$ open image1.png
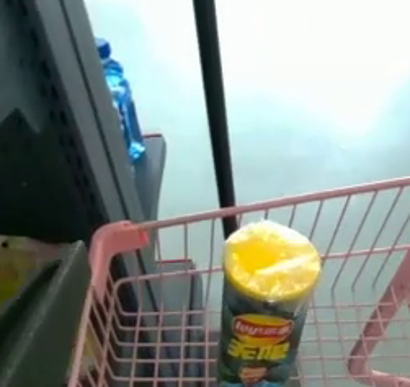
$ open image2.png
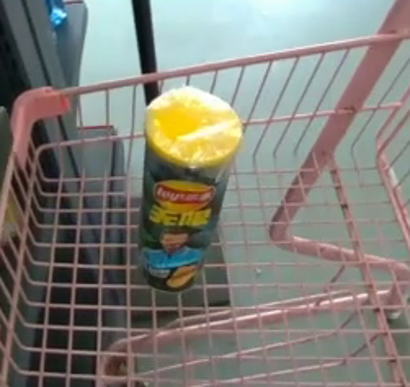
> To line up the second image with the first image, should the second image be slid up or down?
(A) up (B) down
(B) down
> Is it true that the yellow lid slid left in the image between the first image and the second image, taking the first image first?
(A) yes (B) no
(A) yes
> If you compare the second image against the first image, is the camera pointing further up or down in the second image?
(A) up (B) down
(B) down
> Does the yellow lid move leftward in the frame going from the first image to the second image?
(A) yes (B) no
(A) yes
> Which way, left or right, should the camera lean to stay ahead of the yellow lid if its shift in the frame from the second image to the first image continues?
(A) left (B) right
(B) right
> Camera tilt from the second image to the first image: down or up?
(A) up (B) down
(A) up
